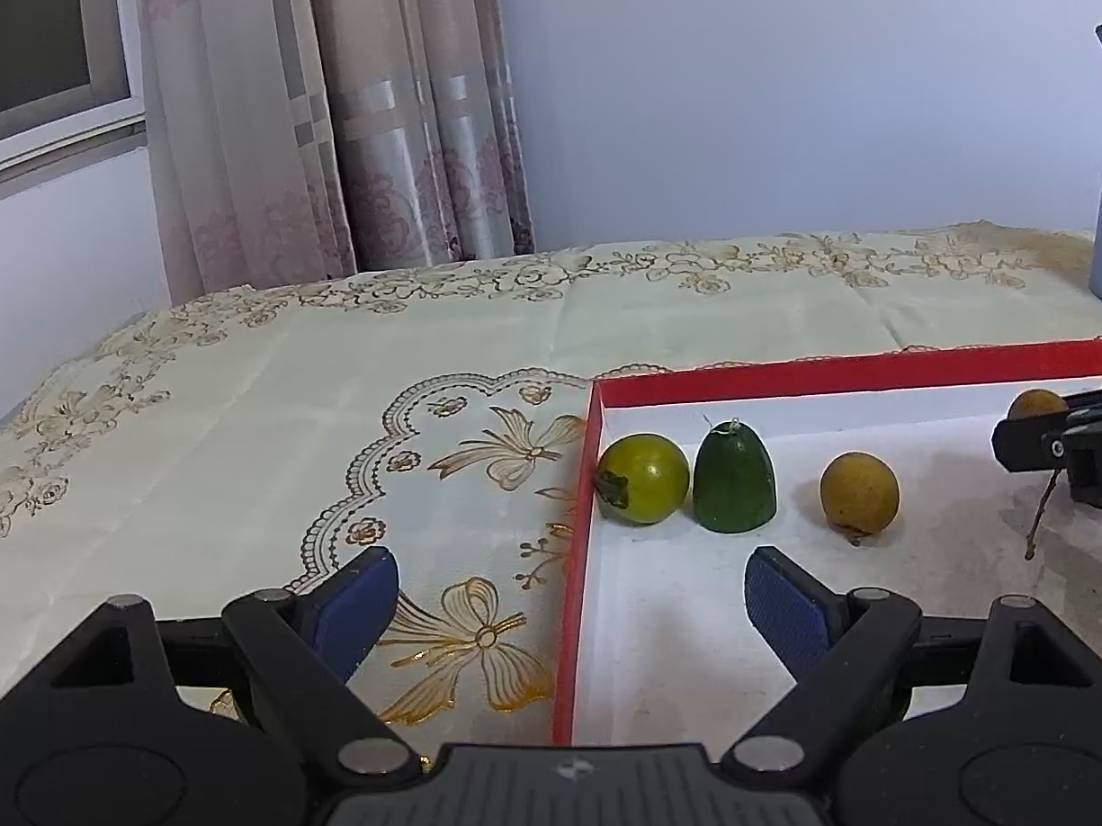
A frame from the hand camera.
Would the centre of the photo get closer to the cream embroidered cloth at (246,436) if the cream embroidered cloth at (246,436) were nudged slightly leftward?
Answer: no
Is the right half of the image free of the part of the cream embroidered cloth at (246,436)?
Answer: yes
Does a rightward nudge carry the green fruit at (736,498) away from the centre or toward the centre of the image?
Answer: away from the centre
